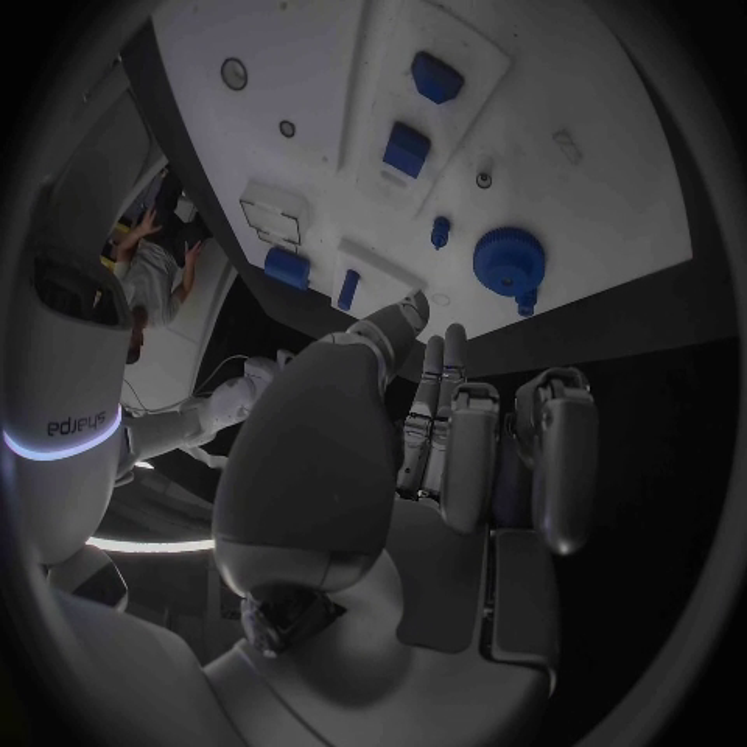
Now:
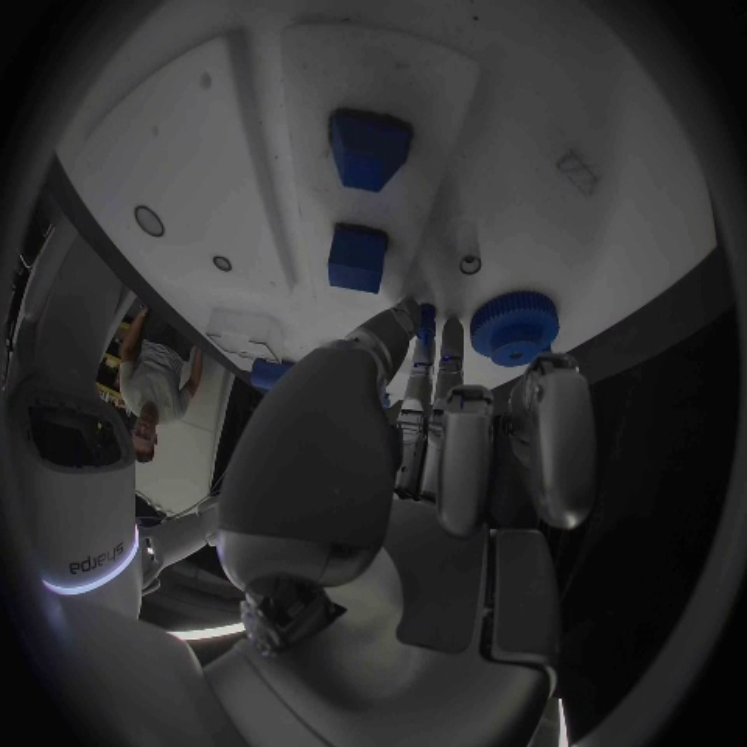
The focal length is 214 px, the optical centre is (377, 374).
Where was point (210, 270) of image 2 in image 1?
[273, 133]
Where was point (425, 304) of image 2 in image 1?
[442, 217]
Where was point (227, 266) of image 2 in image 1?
[291, 133]
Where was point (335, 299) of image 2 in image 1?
[372, 188]
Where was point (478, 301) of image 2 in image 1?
[484, 225]
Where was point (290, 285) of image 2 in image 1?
[338, 166]
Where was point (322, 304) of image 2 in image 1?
[361, 189]
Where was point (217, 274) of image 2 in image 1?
[277, 139]
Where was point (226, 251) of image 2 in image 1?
[295, 118]
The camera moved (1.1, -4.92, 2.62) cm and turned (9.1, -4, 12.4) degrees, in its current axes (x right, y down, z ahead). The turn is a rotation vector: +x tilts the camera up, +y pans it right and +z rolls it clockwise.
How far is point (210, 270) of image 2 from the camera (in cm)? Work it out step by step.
Match in image 1: (273, 133)
Lens distortion: too large to triangulate
Depth: about 10.4 cm
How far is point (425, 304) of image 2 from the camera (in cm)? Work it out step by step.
Match in image 1: (442, 217)
Lens distortion: too large to triangulate
Depth: about 13.2 cm
